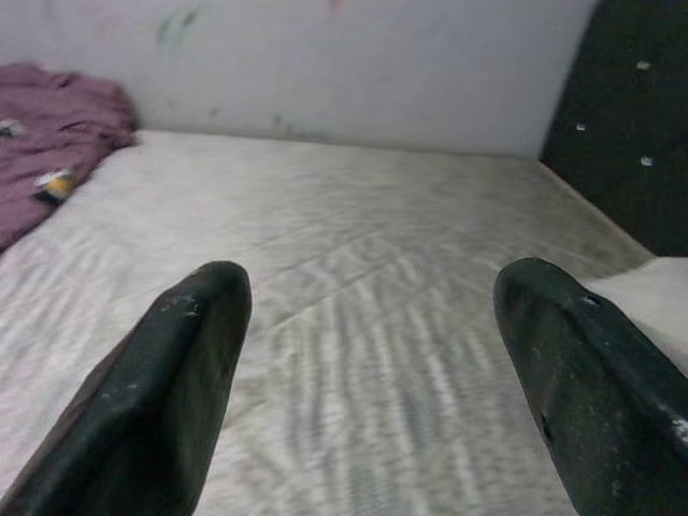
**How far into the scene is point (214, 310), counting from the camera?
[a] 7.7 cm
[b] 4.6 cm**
a

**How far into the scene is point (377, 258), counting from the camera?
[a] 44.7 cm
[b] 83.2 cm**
b

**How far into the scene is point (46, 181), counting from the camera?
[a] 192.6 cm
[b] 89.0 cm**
b

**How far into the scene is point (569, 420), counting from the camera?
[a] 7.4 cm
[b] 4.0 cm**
a

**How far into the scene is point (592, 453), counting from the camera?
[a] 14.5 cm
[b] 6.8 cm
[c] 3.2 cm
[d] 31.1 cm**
b

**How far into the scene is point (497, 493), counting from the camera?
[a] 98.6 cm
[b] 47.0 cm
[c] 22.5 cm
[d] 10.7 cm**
b

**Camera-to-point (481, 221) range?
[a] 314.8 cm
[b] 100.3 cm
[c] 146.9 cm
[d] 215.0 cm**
b

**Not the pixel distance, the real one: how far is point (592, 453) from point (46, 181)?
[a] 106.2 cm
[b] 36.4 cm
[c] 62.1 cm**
a

